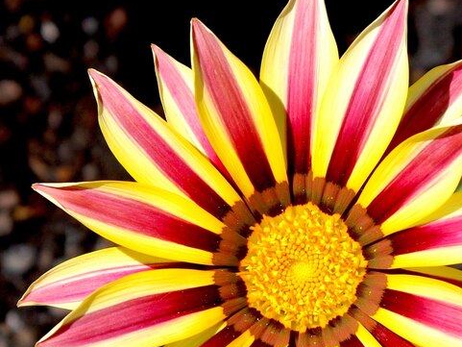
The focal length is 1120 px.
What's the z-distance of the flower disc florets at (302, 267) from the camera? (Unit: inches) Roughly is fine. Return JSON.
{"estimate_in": 7}

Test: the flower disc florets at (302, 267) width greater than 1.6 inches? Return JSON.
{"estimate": false}

